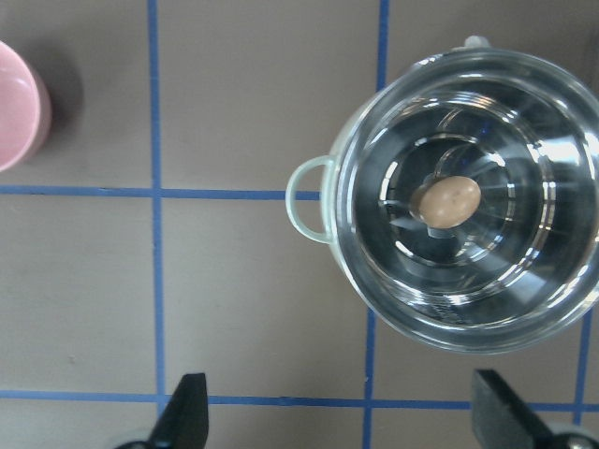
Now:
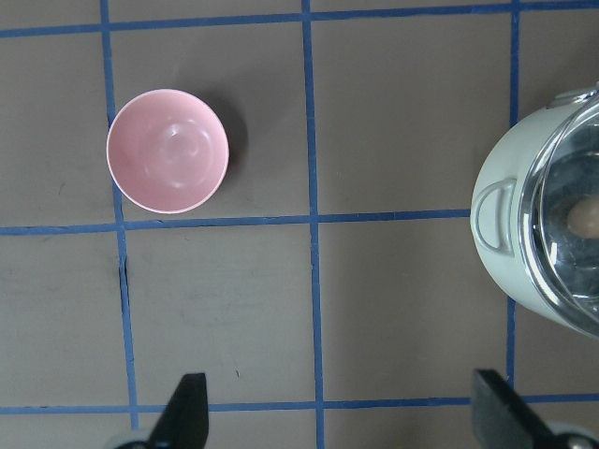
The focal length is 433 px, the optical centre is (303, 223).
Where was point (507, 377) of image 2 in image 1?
[367, 378]
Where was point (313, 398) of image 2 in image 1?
[154, 391]
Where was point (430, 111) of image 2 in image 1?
[288, 79]
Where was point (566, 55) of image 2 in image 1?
[442, 24]
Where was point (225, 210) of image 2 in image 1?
[57, 178]
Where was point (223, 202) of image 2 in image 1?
[55, 168]
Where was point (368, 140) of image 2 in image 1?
[219, 108]
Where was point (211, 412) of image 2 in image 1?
[46, 400]
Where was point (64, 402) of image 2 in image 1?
out of view
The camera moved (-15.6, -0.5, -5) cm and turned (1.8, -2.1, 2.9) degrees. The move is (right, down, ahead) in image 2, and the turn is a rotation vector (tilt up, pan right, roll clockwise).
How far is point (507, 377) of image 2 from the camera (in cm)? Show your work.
In image 1: (367, 378)
Lens distortion: small
Without the rotation = (367, 378) rotated by (-1.8, 2.1, -2.9) degrees = (392, 391)
Disparity in x = 392 - 507 = -115 px
Pixels from centre = 392 - 303 = 89 px
Depth = (focal length * move right - pixels from centre * move ahead) / disparity = (433 * (-15.6) - 89 * (-5)) / (-115) = (-6754.8 - (-445)) / (-115) = -6309.8 / (-115) = 54.9 cm
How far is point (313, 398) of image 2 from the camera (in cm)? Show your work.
In image 1: (154, 391)
Lens distortion: small
Without the rotation = (154, 391) rotated by (-1.8, 2.1, -2.9) degrees = (179, 412)
Disparity in x = 179 - 313 = -134 px
Pixels from centre = 179 - 303 = -124 px
Depth = (focal length * move right - pixels from centre * move ahead) / disparity = (433 * (-15.6) - (-124) * (-5)) / (-134) = (-6754.8 - 620) / (-134) = -7374.8 / (-134) = 55.0 cm
